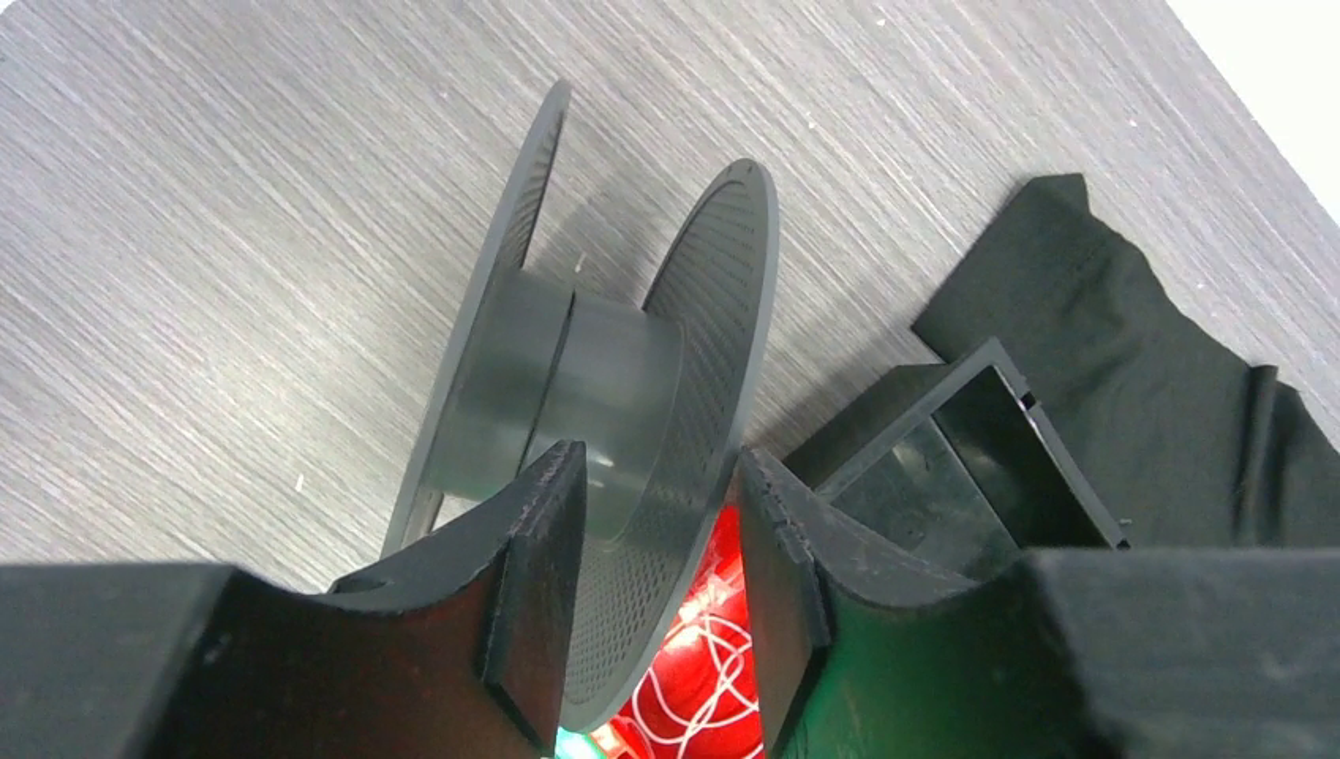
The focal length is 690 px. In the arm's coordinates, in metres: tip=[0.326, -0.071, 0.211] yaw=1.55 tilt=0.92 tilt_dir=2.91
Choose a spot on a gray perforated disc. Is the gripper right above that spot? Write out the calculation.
Gray perforated disc: at (662, 530)
Spot straight below the gripper: (615, 449)
Error right in the picture: about 0.008 m
Error up in the picture: about -0.020 m
Picture right, in the arm's axes = (cos(yaw), sin(yaw)) = (cos(1.55), sin(1.55)) = (0.021, 1.000)
Picture up, in the arm's axes = (-sin(yaw), cos(yaw)) = (-1.000, 0.021)
Move = error right * picture right + error up * picture up = 0.008 * (0.021, 1.000) + (-0.020) * (-1.000, 0.021) = (0.020, 0.008) m
Target = tip + move = (0.326, -0.071) + (0.020, 0.008) = (0.346, -0.063) m
Length of the move = sqrt(0.020^2 + 0.008^2) = 0.022 m
Lined up (within 0.02 m)? 0.022 >= 0.02, so no
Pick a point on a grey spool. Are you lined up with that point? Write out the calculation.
Grey spool: at (579, 367)
Spot straight below the gripper: (615, 449)
Error right in the picture: about -0.010 m
Error up in the picture: about 0.023 m
Picture right, in the arm's axes = (cos(yaw), sin(yaw)) = (cos(1.55), sin(1.55)) = (0.021, 1.000)
Picture up, in the arm's axes = (-sin(yaw), cos(yaw)) = (-1.000, 0.021)
Move = error right * picture right + error up * picture up = -0.010 * (0.021, 1.000) + 0.023 * (-1.000, 0.021) = (-0.023, -0.010) m
Target = tip + move = (0.326, -0.071) + (-0.023, -0.010) = (0.303, -0.081) m
Length of the move = sqrt((-0.023)^2 + (-0.010)^2) = 0.025 m
Lined up (within 0.02 m)? 0.025 >= 0.02, so no
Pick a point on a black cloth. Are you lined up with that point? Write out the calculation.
Black cloth: at (1193, 438)
Spot straight below the gripper: (615, 449)
Error right in the picture: about 0.377 m
Error up in the picture: about -0.009 m
Picture right, in the arm's axes = (cos(yaw), sin(yaw)) = (cos(1.55), sin(1.55)) = (0.021, 1.000)
Picture up, in the arm's axes = (-sin(yaw), cos(yaw)) = (-1.000, 0.021)
Move = error right * picture right + error up * picture up = 0.377 * (0.021, 1.000) + (-0.009) * (-1.000, 0.021) = (0.017, 0.377) m
Target = tip + move = (0.326, -0.071) + (0.017, 0.377) = (0.343, 0.306) m
Length of the move = sqrt(0.017^2 + 0.377^2) = 0.377 m
Lined up (within 0.02 m)? 0.377 >= 0.02, so no
